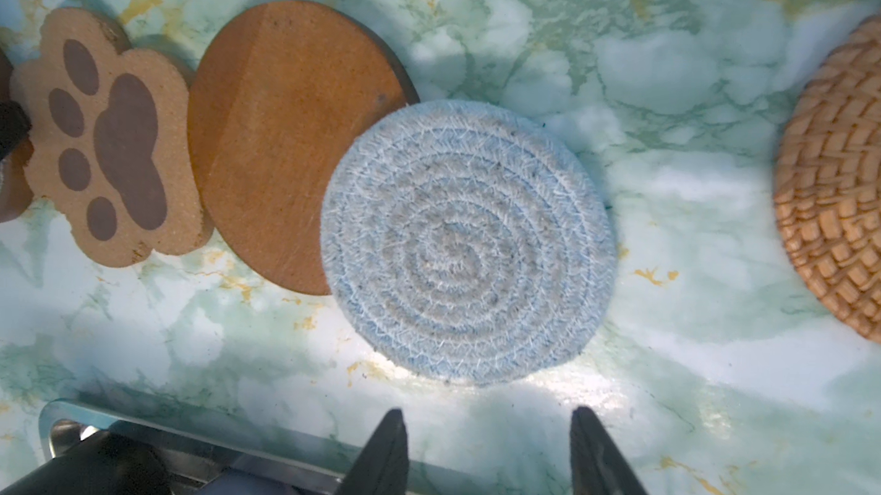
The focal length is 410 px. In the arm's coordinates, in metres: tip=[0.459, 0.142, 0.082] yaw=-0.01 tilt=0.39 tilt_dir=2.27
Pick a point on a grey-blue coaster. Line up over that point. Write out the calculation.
Grey-blue coaster: at (465, 244)
Where the gripper would land: (520, 315)
Gap right in the image ≈ -0.020 m
Gap up in the image ≈ 0.025 m
Image right, in the arm's axes = (cos(yaw), sin(yaw)) = (cos(-0.01), sin(-0.01)) = (1.000, -0.010)
Image up, in the arm's axes = (-sin(yaw), cos(yaw)) = (0.010, 1.000)
Move = gap right × image right + gap up × image up = -0.020 × (1.000, -0.010) + 0.025 × (0.010, 1.000) = (-0.020, 0.025) m
Goal = tip + move = (0.459, 0.142) + (-0.020, 0.025) = (0.439, 0.167) m
Distance to move = √((-0.020)² + 0.025²) = 0.032 m
Lined up before moving (within 0.02 m)? 0.032 ≥ 0.02, so no
